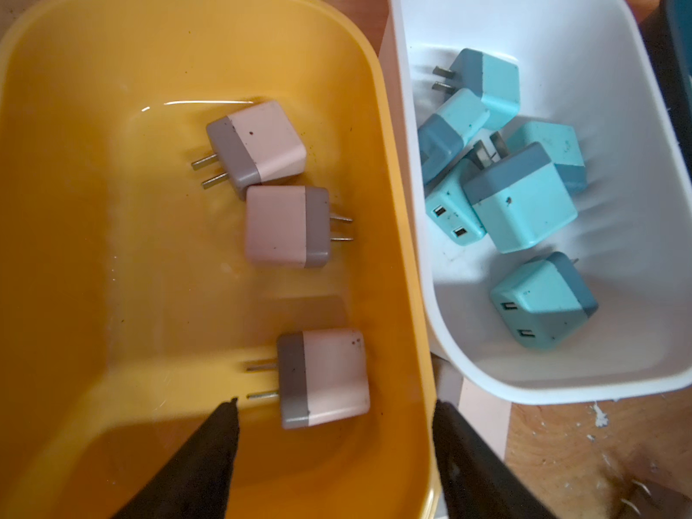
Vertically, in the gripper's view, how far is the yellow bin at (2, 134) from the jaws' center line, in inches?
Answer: up by 3.0
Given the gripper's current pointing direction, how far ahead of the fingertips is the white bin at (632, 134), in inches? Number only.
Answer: 5.0
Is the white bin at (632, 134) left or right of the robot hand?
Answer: right
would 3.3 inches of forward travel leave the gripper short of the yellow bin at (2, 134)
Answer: Nope.
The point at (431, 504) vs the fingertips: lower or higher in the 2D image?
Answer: Lower.
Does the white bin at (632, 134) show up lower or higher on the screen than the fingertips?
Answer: Higher.
